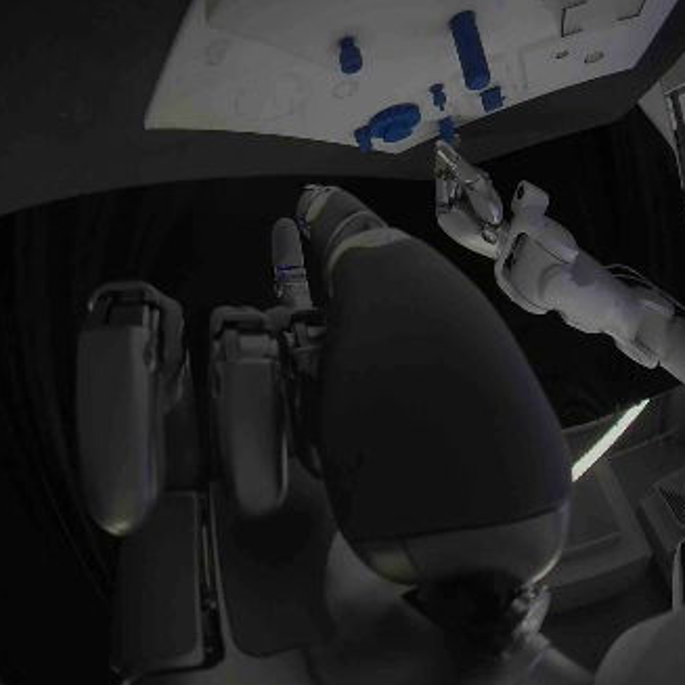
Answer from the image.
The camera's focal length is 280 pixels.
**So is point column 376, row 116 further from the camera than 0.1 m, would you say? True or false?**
true

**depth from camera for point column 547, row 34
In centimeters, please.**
13.2 cm

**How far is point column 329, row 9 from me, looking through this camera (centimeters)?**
9.4 cm

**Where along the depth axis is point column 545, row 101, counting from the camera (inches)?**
11.0 in

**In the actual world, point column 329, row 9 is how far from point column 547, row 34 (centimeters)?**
19.9 cm

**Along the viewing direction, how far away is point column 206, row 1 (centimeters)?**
7.9 cm

